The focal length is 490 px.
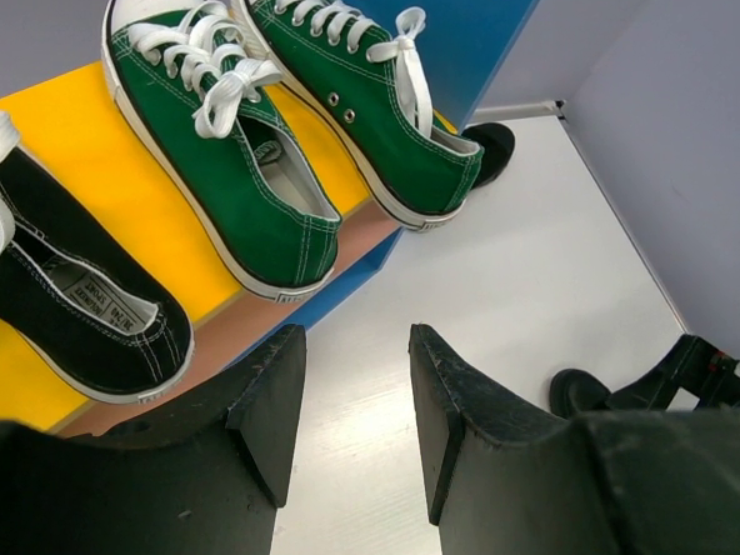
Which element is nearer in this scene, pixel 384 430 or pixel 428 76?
pixel 428 76

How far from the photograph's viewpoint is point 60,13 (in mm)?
441

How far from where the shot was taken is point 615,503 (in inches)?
1.24

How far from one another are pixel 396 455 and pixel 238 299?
325 millimetres

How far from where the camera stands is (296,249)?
0.851 ft

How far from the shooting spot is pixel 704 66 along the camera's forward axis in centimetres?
66.4

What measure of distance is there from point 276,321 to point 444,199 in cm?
19.6

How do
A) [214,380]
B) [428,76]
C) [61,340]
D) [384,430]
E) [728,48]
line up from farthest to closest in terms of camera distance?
[728,48] → [384,430] → [428,76] → [61,340] → [214,380]

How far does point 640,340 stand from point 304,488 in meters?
0.510

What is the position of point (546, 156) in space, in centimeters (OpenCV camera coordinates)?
(29.5, -20.1, 80.9)

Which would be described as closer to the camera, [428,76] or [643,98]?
[428,76]

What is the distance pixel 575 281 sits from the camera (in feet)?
2.335

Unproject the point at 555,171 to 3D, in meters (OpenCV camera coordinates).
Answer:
(0.306, -0.174, 0.800)

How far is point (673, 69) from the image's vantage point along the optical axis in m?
0.702

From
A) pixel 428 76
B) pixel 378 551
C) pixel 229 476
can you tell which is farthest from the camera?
pixel 378 551

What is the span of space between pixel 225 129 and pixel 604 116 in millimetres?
775

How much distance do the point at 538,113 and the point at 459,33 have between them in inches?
22.52

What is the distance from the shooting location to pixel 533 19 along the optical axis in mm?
662

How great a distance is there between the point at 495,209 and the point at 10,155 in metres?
0.613

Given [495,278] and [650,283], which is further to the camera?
[650,283]

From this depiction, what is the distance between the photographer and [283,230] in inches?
10.12

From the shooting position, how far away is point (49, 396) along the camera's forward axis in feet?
0.801

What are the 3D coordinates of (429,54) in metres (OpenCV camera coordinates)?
(0.045, -0.170, 0.371)
